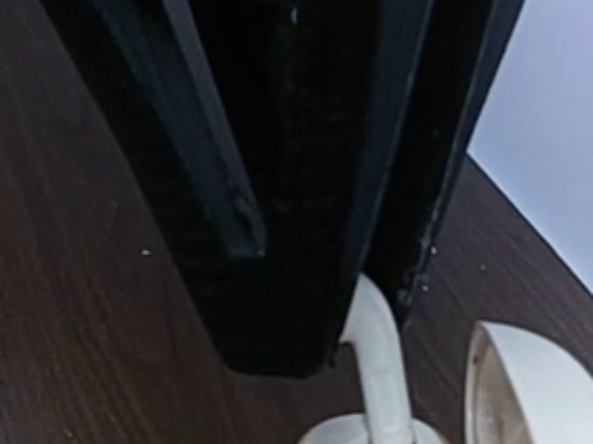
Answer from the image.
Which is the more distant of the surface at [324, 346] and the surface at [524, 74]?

The surface at [524, 74]

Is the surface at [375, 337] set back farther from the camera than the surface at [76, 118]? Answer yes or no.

No

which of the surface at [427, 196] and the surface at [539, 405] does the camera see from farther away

The surface at [427, 196]

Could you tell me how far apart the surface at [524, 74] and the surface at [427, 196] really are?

65.7 centimetres

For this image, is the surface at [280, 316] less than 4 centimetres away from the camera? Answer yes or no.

No

